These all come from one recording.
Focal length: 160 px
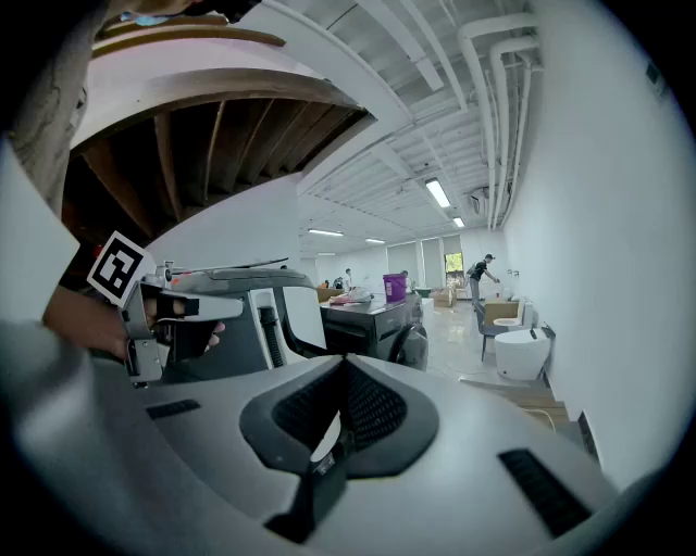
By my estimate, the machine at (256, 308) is 0.40 meters from the camera.
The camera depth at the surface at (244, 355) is 0.36 meters.
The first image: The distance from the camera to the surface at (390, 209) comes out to 3.82 meters.
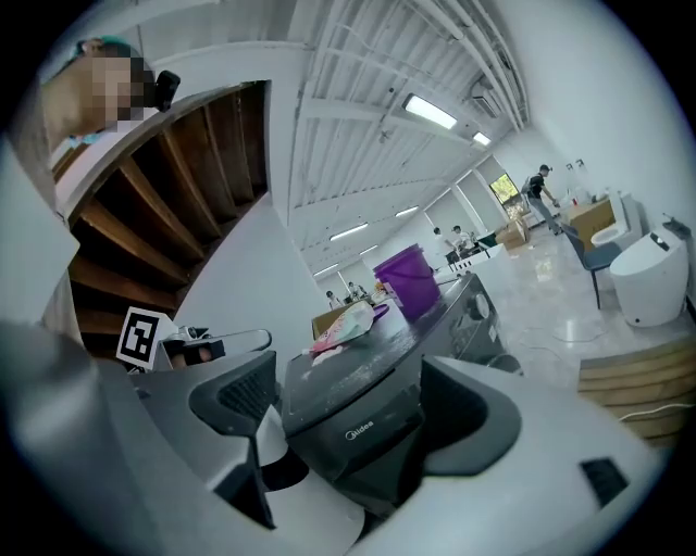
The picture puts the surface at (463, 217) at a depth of 4.17 meters.
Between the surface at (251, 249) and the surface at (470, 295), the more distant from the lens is the surface at (251, 249).
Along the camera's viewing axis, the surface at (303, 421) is 0.19 meters out.
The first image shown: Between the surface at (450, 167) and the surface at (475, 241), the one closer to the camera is the surface at (450, 167).
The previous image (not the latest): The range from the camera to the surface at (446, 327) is 3.13 meters.
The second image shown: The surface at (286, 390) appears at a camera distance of 0.35 meters.
